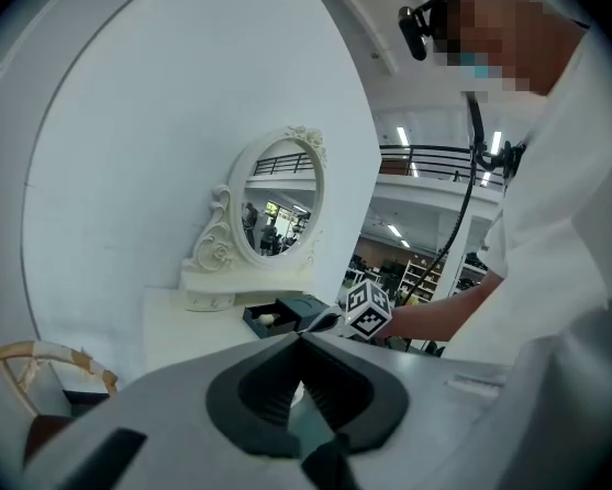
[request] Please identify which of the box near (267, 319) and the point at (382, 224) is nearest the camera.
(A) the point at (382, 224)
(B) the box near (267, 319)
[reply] (B) the box near (267, 319)
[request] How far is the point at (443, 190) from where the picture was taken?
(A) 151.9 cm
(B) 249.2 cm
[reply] (B) 249.2 cm
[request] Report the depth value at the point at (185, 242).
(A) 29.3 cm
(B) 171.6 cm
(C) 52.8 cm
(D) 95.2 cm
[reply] (C) 52.8 cm
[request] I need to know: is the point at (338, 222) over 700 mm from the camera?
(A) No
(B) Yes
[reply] (B) Yes
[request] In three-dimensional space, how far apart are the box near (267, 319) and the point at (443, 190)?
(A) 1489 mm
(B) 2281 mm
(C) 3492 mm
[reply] (C) 3492 mm
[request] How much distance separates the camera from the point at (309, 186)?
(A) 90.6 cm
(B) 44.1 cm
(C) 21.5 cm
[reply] (A) 90.6 cm
